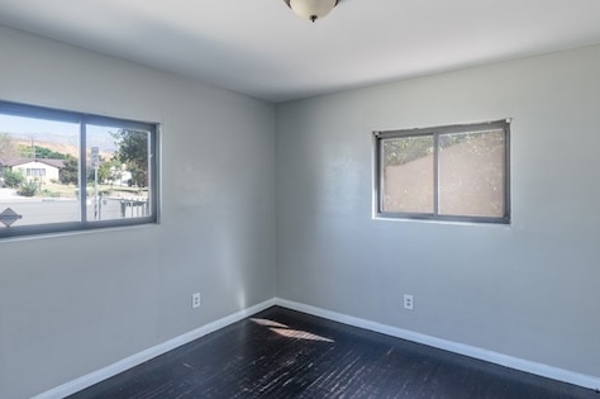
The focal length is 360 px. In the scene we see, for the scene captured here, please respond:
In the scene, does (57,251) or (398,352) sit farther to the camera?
(398,352)

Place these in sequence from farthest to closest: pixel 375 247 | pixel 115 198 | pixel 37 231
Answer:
pixel 375 247
pixel 115 198
pixel 37 231

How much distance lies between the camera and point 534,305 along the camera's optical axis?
2.88 metres

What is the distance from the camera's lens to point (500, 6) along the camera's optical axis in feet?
6.77

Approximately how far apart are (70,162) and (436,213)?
3.08 meters

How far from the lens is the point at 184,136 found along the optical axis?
3.33 m

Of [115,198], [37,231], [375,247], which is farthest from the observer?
[375,247]

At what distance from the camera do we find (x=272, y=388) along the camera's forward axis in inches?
104

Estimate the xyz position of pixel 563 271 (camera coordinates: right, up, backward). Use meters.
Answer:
(1.97, -0.54, -2.77)

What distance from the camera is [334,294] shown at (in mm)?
3967

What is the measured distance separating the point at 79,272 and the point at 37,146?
3.06ft

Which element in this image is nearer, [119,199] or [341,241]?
[119,199]

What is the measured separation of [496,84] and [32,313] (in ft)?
12.6

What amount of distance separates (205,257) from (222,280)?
0.35 meters

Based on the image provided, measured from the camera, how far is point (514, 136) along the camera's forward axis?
295 centimetres

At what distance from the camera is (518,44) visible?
2.63 meters

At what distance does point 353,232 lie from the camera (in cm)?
381

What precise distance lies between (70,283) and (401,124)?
10.1ft

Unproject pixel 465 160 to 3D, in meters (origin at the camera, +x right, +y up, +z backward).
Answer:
(1.45, 0.35, -3.24)

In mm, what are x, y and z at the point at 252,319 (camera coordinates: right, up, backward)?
(-529, -1327, -3953)

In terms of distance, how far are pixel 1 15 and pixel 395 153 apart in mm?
3210

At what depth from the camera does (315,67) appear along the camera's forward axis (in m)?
3.07

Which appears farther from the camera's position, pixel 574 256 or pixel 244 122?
pixel 244 122
